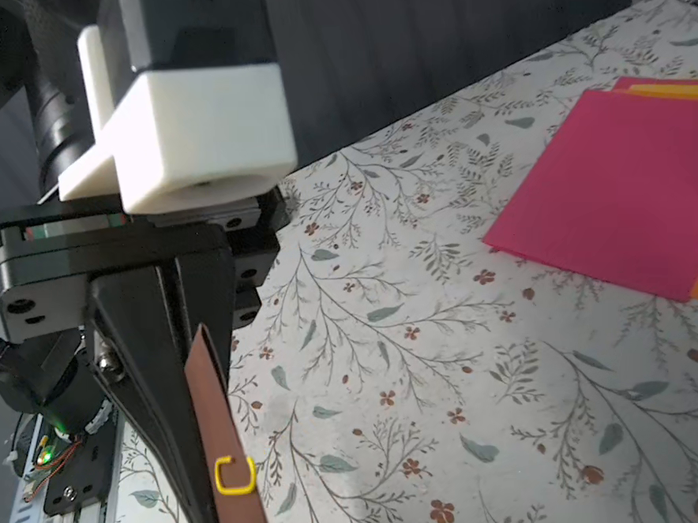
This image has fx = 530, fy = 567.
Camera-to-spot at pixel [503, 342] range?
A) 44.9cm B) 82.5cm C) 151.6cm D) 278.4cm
A
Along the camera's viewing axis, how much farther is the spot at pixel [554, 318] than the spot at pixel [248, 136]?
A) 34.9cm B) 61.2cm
A
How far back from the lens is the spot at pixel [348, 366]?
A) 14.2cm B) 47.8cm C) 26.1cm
B
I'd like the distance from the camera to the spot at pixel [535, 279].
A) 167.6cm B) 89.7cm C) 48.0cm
C
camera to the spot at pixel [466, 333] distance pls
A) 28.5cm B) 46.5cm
B
